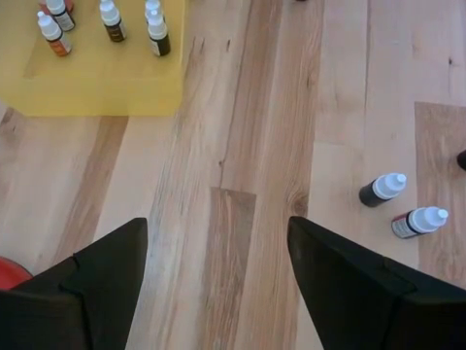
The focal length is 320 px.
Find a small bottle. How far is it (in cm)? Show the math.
Location: (420, 222)
Edge pixels: (392, 228), (447, 214)
Size in pixels = √((447 − 392)² + (228 − 214)²) = 57 px
Actual size ≈ 4.3 cm
Depth = focal length × actual size ÷ size in pixels = 320 × 4.3 ÷ 57 = 24.1 cm
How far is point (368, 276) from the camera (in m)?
0.065
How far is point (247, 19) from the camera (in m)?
0.336
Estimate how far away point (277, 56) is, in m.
0.317
